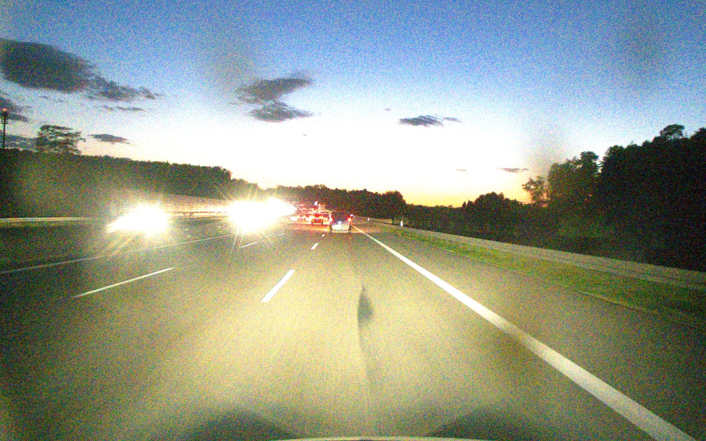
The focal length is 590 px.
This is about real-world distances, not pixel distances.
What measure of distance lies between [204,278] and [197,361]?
27.4 feet

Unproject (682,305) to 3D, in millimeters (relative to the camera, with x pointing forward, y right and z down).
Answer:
(11547, 6297, 1636)

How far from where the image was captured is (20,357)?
629cm

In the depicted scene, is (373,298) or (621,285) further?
(621,285)

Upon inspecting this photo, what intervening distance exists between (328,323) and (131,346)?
113 inches

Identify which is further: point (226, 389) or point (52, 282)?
point (52, 282)

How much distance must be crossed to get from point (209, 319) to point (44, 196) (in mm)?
68787

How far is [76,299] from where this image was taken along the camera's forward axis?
10550mm

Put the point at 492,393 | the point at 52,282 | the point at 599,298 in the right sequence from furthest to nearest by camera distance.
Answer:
1. the point at 52,282
2. the point at 599,298
3. the point at 492,393

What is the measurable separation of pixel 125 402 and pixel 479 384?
10.3 ft

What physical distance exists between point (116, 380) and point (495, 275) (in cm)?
1288

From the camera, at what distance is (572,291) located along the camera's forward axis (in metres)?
13.3

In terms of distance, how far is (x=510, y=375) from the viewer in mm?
5936

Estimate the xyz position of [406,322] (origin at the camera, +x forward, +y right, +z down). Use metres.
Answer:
(8.86, 0.71, 1.50)

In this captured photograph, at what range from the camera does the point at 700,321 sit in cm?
953

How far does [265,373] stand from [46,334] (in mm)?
3415

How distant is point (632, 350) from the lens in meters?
7.19

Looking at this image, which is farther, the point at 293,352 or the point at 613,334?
the point at 613,334

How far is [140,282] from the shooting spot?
13.3 meters

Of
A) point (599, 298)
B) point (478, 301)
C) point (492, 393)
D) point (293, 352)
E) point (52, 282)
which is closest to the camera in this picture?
point (492, 393)

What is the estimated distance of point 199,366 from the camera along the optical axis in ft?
19.9

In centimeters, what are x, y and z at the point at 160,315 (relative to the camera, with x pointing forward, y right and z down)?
(910, -305, 144)

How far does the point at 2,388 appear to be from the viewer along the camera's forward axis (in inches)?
206
